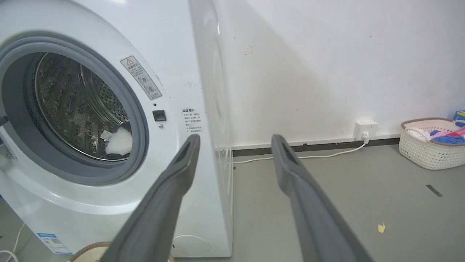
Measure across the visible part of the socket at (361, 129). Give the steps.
Physical span ~ 10.4 cm
Edge pixels: (354, 129), (376, 129)
Apparent span = 376 - 354 = 22 px
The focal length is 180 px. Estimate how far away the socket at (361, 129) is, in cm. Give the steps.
Distance = focal length * physical span / apparent span = 180 * 10.4 / 22 = 85.1 cm
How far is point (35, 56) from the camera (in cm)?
36.6
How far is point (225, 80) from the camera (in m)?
0.832
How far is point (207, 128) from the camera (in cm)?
32.8
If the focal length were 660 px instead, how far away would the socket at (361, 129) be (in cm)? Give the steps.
Distance = focal length * physical span / apparent span = 660 * 10.4 / 22 = 312.0 cm
